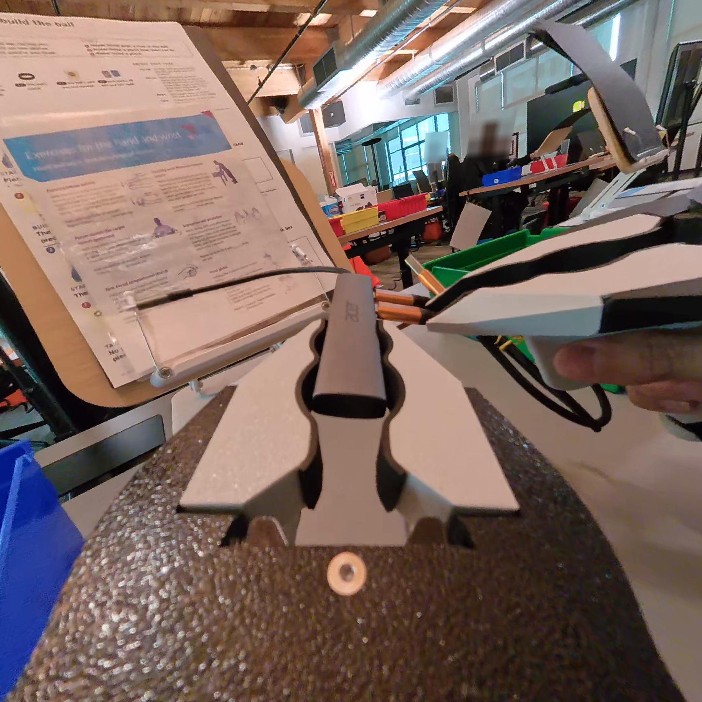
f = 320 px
The real-world distance between pixel (654,445) and pixel (303,474) is approximately 28.8 cm.
In this image, the depth of pixel (654,445) is roughly 23.2 cm.
Looking at pixel (150,79) and pixel (303,474), the one further back is pixel (150,79).
The distance from the camera to pixel (402,486) is 6.9 cm.
The camera sees pixel (397,490) at a depth of 7.1 cm.
The distance from the camera to pixel (460,5) is 491.8 cm.
The z-distance from the camera to pixel (87,549) is 5.6 cm.
